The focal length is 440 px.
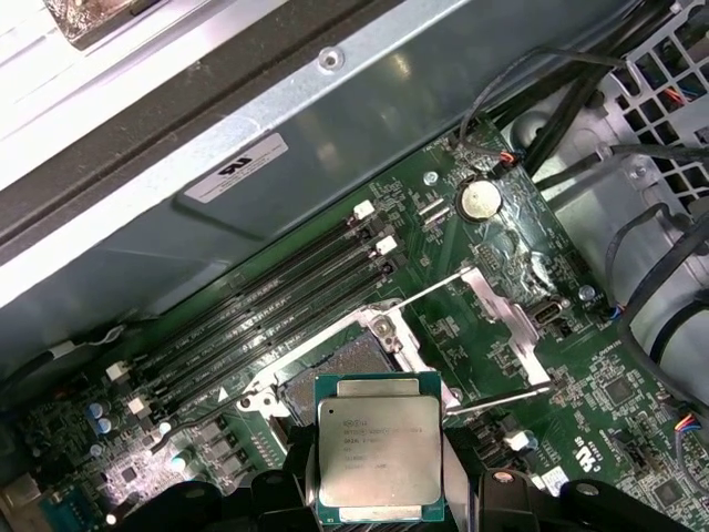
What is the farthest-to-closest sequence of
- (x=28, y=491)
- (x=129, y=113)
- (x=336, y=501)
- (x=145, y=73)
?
(x=145, y=73) > (x=28, y=491) > (x=336, y=501) > (x=129, y=113)

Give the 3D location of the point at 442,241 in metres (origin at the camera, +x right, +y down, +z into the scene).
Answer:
(0.046, -0.016, 0.230)

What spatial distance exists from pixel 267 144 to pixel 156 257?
62 millimetres

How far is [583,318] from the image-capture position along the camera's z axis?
0.23 meters

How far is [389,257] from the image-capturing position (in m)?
0.23

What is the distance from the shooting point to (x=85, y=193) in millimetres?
84

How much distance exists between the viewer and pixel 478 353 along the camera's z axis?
0.23 metres

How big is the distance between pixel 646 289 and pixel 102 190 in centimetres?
20.0

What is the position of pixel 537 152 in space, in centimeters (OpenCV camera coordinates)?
(10.0, -6.5, 23.9)

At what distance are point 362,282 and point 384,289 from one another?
0.041 ft

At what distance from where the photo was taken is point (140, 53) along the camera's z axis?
257mm

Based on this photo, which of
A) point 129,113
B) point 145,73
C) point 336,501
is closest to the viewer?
point 129,113

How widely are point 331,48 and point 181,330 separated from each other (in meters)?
0.19

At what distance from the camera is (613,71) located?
0.729 ft

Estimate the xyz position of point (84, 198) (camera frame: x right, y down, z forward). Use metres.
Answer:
(-0.052, -0.014, 0.084)

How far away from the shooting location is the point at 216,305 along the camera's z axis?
0.23m

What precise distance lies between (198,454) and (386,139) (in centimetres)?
18.7

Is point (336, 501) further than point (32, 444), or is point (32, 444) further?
point (32, 444)

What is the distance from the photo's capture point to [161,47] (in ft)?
0.84

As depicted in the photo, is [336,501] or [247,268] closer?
[336,501]

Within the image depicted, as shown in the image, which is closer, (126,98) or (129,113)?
(129,113)

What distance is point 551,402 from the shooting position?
0.747 ft
